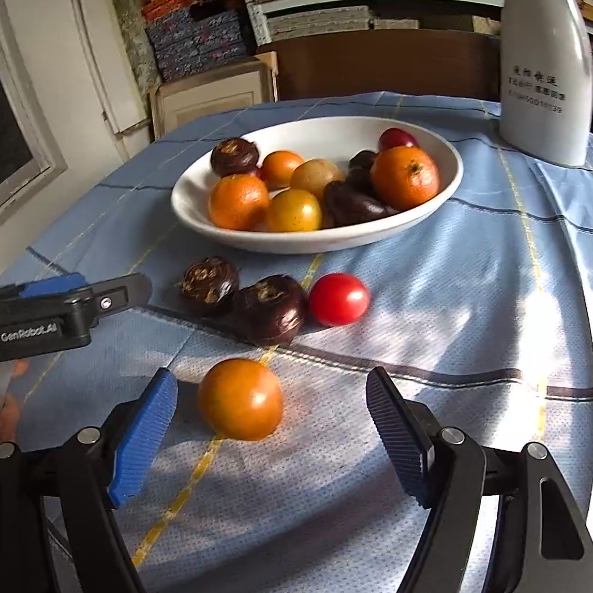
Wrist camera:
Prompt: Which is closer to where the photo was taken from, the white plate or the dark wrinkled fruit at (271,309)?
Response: the dark wrinkled fruit

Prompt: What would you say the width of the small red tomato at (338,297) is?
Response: 1.2 inches

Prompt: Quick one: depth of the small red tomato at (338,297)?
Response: 6.3 inches

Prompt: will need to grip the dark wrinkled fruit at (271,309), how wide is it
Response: 1.5 inches

